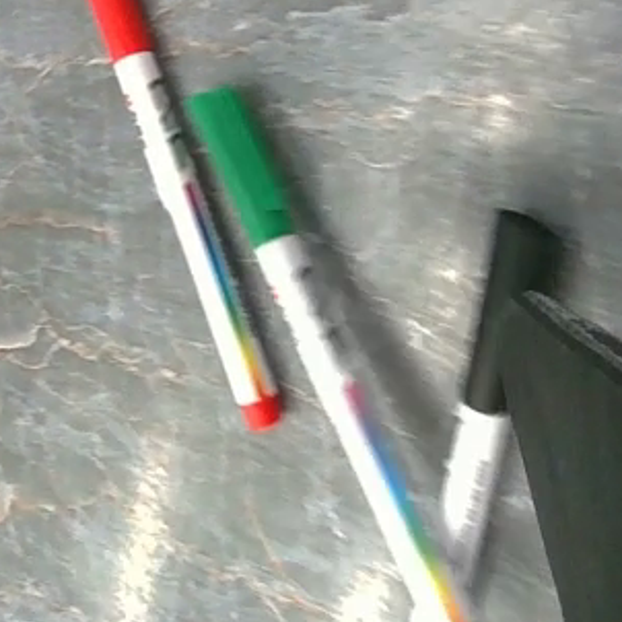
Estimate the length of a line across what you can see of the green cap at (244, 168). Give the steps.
True size ≈ 3.9 cm
Opposite edges: (206, 94), (279, 235)
Apparent size = √((279 - 206)² + (235 - 94)²) = 159 px
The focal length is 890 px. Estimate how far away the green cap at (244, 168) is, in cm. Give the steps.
Distance = focal length × true size / apparent size = 890 × 3.9 / 159 = 21.8 cm
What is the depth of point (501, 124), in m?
0.181
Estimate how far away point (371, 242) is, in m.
0.204
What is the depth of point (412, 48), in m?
0.190
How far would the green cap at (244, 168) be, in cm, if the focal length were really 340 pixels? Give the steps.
Distance = focal length × true size / apparent size = 340 × 3.9 / 159 = 8.3 cm
